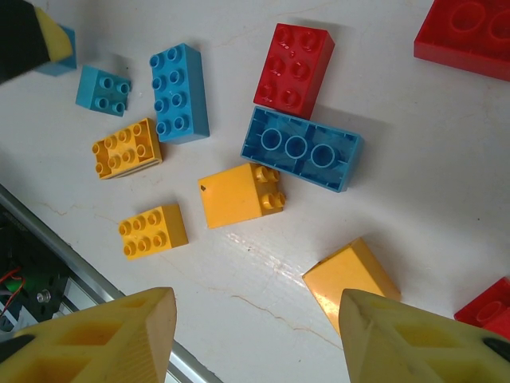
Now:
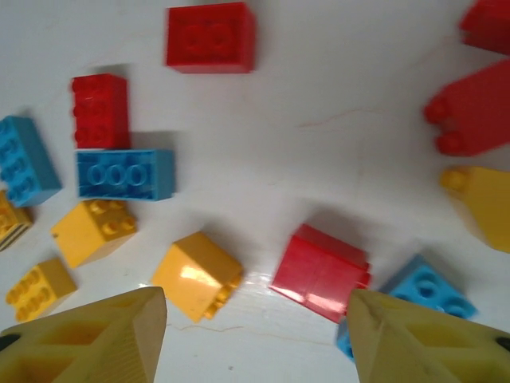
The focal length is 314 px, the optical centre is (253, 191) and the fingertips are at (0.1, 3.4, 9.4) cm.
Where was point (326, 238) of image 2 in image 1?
out of view
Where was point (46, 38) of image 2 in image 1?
out of view
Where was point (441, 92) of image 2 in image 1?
out of view
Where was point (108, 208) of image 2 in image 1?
[268, 178]
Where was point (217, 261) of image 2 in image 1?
[384, 280]
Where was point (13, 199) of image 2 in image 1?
[160, 132]
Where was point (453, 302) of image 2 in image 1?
out of view
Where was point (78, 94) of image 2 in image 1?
[282, 44]
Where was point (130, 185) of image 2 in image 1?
[303, 162]
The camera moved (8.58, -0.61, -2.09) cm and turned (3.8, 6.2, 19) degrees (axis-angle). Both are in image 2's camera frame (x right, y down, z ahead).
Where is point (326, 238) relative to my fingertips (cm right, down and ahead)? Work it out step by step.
Same point in image 1: out of view, so can't triangulate
Depth by eye ≈ 17.0 cm
Right of the camera = (x - centre x) × depth / focal length = (326 - 253) × 17.0 / 314 = 4.0 cm
Down from the camera = (y - centre y) × depth / focal length = (238 - 191) × 17.0 / 314 = 2.5 cm
From the fingertips = (right, down, depth) - fingertips = (4.0, 2.5, 17.0) - (0.1, 3.4, 9.4) = (3.9, -0.9, 7.6) cm
Between the fingers? no
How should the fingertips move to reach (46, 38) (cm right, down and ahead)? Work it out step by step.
Same point in image 1: out of view, so can't triangulate
Depth by eye ≈ 23.7 cm
Right of the camera ≈ -15.8 cm
Down from the camera ≈ -11.7 cm
From the fingertips = (right, down, depth) - fingertips = (-15.8, -11.7, 23.7) - (0.1, 3.4, 9.4) = (-15.9, -15.1, 14.3) cm
Between the fingers? no
